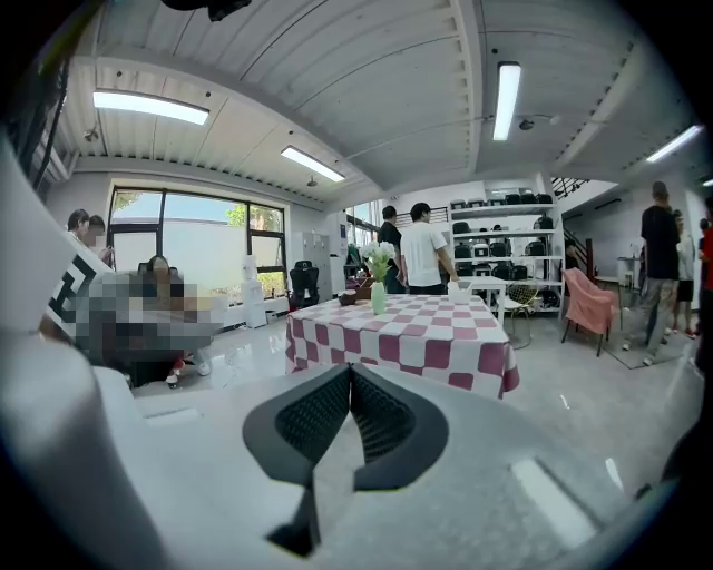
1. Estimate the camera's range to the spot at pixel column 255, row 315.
About 274cm
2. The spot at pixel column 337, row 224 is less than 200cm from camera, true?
No
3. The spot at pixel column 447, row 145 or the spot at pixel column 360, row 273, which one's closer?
The spot at pixel column 447, row 145
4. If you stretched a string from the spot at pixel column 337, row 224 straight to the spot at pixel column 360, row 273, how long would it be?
About 186cm
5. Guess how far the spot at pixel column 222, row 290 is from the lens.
About 281cm
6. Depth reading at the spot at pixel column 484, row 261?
About 255cm
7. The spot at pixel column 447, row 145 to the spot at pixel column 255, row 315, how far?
About 437cm
